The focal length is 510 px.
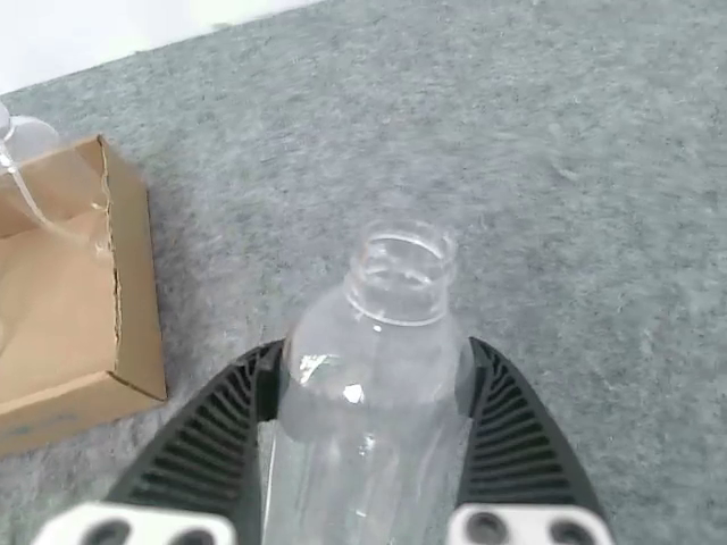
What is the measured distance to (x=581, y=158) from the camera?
1.065 ft

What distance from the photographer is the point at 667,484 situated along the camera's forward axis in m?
0.227

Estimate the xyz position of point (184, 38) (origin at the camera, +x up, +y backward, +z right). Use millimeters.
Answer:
(191, -417, -154)

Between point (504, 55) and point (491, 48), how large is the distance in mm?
13

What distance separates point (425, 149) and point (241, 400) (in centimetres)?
27.0

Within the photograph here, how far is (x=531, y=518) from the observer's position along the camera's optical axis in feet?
0.246

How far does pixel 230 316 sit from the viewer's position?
11.97 inches

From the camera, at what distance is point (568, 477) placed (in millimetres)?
86

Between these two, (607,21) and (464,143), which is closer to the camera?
(464,143)

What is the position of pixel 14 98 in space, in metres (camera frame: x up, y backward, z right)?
(0.151, -0.438, -0.309)

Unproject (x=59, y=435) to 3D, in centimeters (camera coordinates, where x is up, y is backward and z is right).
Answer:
(-8.6, -27.2, -16.7)

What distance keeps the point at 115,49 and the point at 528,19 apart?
32.6cm

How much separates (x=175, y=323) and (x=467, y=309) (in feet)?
0.567

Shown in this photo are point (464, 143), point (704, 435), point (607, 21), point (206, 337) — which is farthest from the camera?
point (607, 21)

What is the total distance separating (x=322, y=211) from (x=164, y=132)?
15.8cm

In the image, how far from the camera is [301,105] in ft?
1.273

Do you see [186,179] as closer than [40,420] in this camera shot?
No

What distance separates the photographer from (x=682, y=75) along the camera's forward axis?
1.139ft

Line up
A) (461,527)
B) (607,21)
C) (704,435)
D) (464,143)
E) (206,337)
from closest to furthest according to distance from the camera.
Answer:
(461,527) → (704,435) → (206,337) → (464,143) → (607,21)

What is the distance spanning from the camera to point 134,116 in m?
0.410

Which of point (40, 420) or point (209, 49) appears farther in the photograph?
point (209, 49)

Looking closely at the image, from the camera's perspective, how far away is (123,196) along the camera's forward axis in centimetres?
31.3
